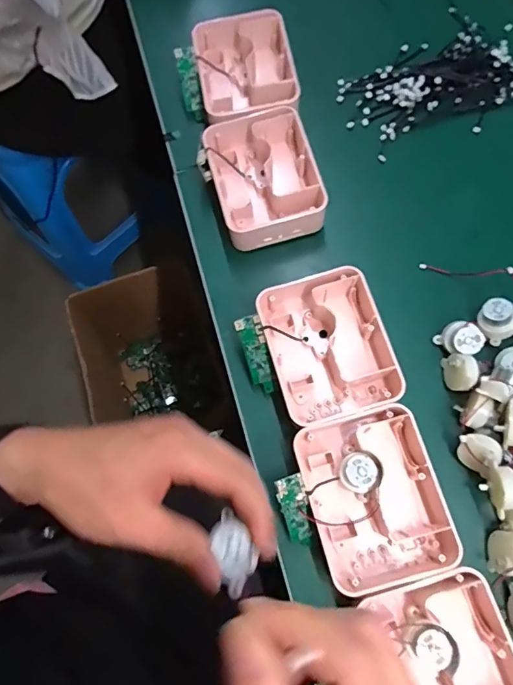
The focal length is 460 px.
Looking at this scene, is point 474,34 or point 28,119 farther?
point 28,119

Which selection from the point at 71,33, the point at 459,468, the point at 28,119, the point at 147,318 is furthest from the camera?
the point at 147,318

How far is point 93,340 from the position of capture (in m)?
1.058

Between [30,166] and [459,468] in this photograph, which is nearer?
[459,468]

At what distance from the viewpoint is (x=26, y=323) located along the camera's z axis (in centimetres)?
137.6

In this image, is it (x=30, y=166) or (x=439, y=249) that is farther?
(x=30, y=166)

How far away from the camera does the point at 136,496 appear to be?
25.1 centimetres

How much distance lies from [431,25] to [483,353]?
1.306ft

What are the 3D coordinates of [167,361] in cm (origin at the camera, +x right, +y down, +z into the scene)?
(-22.4, 4.8, 116.1)

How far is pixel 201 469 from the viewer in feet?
0.839

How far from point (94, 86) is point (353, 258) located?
1.845 ft

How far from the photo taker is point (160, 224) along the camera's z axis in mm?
1208

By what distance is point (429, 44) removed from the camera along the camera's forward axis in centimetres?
53.3

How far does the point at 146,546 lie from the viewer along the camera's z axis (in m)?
0.249

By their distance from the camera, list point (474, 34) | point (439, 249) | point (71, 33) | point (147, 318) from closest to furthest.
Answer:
point (439, 249) < point (474, 34) < point (71, 33) < point (147, 318)

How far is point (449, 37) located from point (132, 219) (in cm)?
81.5

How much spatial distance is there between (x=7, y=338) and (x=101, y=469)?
1313mm

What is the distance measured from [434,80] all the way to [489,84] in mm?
61

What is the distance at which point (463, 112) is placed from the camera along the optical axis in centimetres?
50.1

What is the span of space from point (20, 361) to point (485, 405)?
1.382 metres

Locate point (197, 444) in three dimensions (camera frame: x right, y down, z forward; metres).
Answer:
(-0.034, 0.058, 0.260)

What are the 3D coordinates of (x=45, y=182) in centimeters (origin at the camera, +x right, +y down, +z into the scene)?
(-42.1, -31.7, 92.7)

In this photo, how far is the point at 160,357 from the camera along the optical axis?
1162mm
